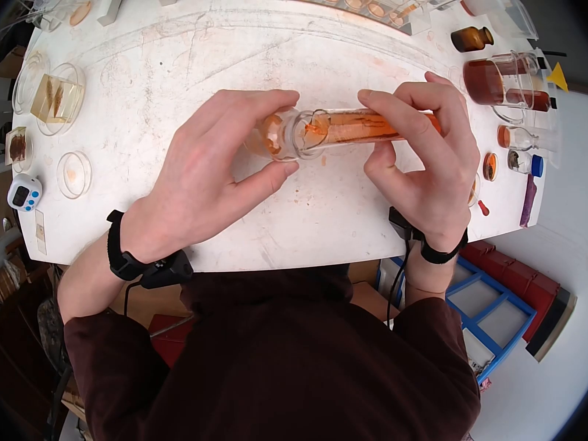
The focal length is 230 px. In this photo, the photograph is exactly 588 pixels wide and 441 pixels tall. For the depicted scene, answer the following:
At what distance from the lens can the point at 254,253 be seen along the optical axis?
10.69 inches

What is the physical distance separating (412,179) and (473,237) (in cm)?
38.9

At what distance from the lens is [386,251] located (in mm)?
320

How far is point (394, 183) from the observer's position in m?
0.161

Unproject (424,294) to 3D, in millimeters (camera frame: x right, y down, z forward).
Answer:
(226, 129, 328)

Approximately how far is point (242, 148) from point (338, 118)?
0.120m

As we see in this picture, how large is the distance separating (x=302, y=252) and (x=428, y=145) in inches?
8.04

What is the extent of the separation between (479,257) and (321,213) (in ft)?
4.465

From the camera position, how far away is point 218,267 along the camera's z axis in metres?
0.268

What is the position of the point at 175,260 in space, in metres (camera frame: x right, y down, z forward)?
(-0.125, 0.043, 0.214)

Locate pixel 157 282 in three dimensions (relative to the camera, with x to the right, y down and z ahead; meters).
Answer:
(-0.154, 0.072, 0.216)

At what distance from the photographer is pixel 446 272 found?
26.9 cm

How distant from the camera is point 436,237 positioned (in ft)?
0.618

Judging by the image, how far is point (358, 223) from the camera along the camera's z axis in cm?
29.3

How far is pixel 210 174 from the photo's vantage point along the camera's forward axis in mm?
143

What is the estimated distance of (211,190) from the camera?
0.154 m
